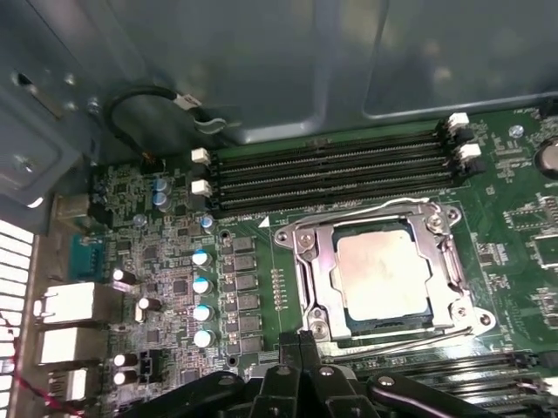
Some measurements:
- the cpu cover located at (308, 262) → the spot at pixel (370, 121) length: 0.095 m
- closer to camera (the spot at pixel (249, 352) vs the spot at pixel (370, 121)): the spot at pixel (249, 352)
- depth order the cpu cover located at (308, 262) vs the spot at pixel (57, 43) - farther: the cpu cover located at (308, 262)
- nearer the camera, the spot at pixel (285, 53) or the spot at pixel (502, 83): the spot at pixel (285, 53)
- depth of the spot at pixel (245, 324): 0.170 m
